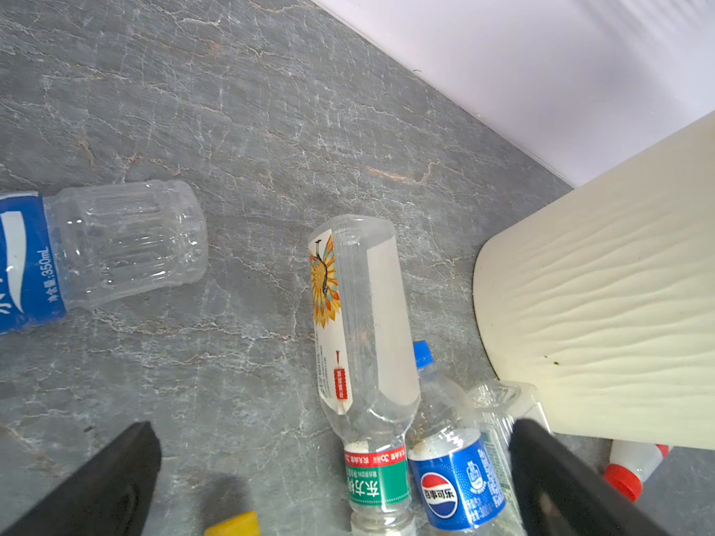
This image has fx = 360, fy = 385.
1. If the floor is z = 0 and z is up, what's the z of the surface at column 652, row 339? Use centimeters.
It's 14.3cm up.
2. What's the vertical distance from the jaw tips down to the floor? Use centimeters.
The tips are 16.3cm up.
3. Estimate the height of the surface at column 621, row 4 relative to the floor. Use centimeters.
It's 18.2cm up.
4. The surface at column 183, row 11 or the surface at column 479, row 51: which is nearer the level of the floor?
The surface at column 183, row 11 is lower.
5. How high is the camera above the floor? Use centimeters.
It's 25.7cm up.
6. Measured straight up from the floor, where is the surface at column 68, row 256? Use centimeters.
It's 5.6cm up.
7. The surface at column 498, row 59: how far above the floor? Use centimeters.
Its height is 6.2cm.
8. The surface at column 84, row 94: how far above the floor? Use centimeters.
It's 0.0cm up.
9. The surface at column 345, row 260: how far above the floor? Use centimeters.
Its height is 6.4cm.
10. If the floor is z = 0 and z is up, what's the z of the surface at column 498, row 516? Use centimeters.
It's 5.8cm up.
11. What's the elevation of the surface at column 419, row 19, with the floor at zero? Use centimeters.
Its height is 4.0cm.
